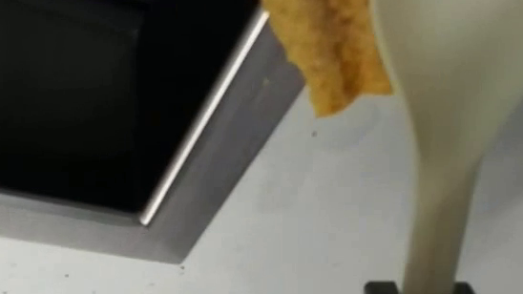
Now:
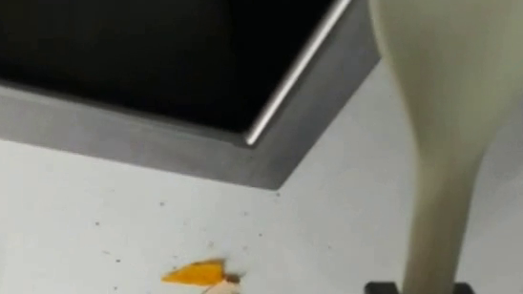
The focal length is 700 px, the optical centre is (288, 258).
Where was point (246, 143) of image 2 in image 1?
[141, 222]
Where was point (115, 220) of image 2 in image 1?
[23, 290]
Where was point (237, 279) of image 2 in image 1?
out of view
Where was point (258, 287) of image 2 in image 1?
out of view
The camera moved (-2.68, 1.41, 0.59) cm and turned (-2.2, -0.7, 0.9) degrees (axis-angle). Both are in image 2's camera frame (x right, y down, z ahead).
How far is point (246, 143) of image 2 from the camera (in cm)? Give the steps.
Same point in image 1: (141, 222)
Lens distortion: small
Corrected for the turn = (141, 222) rotated by (2.2, 0.7, -0.9) degrees = (149, 197)
Parallax in x = 149 - 246 = -97 px
Pixels from centre = 149 - 288 = -139 px
Depth = (focal length * move right - pixels from centre * move ahead) / parallax = (700 * (-2.68) - (-139) * 0.59) / (-97) = (-1876 - (-82.01)) / (-97) = -1793.99 / (-97) = 18.5 cm
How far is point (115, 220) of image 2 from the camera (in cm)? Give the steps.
Same point in image 1: (23, 290)
Lens distortion: small
Corrected for the turn = (23, 290) rotated by (2.2, 0.7, -0.9) degrees = (33, 267)
Parallax in x = 33 - 115 = -82 px
Pixels from centre = 33 - 288 = -255 px
Depth = (focal length * move right - pixels from centre * move ahead) / parallax = (700 * (-2.68) - (-255) * 0.59) / (-82) = (-1876 - (-150.45)) / (-82) = -1725.55 / (-82) = 21.0 cm
